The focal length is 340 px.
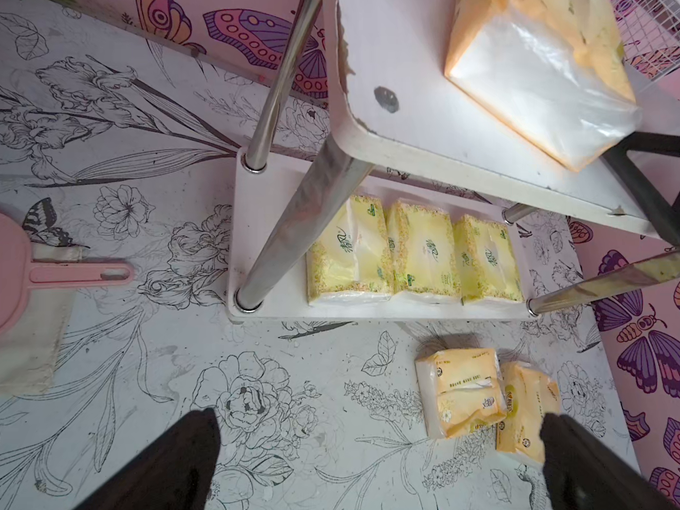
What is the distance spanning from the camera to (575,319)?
68.6 cm

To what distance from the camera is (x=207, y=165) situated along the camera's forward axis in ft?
1.581

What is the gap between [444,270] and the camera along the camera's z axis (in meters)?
0.449

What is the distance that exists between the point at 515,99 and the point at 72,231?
0.436 m

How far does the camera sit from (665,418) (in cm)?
61.3

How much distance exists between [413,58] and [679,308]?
0.804m

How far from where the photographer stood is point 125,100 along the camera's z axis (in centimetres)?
46.8

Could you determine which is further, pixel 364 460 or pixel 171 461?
pixel 364 460

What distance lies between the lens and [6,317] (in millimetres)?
345

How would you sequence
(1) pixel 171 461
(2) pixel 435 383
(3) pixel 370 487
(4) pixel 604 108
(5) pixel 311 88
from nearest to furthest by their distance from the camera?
1. (1) pixel 171 461
2. (4) pixel 604 108
3. (3) pixel 370 487
4. (2) pixel 435 383
5. (5) pixel 311 88

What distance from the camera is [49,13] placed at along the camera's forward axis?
0.465m

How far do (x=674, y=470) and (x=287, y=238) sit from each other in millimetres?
845

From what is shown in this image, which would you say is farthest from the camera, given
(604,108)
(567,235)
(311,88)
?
(567,235)

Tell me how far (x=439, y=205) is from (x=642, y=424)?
0.614 m

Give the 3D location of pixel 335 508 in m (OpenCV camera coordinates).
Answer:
(-0.002, 0.261, 0.398)

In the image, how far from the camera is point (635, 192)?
188 mm

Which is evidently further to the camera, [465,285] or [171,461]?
[465,285]

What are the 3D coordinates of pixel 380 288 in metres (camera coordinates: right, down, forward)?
(0.047, 0.035, 0.389)

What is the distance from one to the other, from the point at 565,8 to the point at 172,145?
0.457m

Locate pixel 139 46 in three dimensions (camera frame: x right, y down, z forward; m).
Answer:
(-0.271, -0.270, 0.499)

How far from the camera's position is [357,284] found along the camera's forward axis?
0.380m

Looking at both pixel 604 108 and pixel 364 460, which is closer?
pixel 604 108

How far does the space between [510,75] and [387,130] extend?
7.2cm
